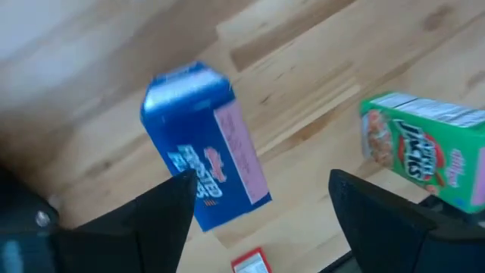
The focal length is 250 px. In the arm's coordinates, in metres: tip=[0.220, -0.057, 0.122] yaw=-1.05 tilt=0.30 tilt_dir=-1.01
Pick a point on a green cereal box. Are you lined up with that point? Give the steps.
Green cereal box: pixel (423, 133)
Spot straight below the gripper: (244, 152)
Gap right in the image ≈ 0.172 m
Gap up in the image ≈ -0.012 m (measured in the arm's xy plane; from this camera angle, the point appears above the landing spot)
Image right, in the arm's axes = (cos(yaw), sin(yaw)) = (cos(-1.05), sin(-1.05)) = (0.498, -0.867)
Image up, in the arm's axes = (-sin(yaw), cos(yaw)) = (0.867, 0.498)
Move = gap right × image right + gap up × image up = 0.172 × (0.498, -0.867) + (-0.012) × (0.867, 0.498) = (0.075, -0.155) m
Goal = tip + move = (0.220, -0.057) + (0.075, -0.155) = (0.295, -0.212) m
Distance to move = √(0.075² + (-0.155)²) = 0.172 m
Lined up (within 0.02 m)? 0.172 ≥ 0.02, so no
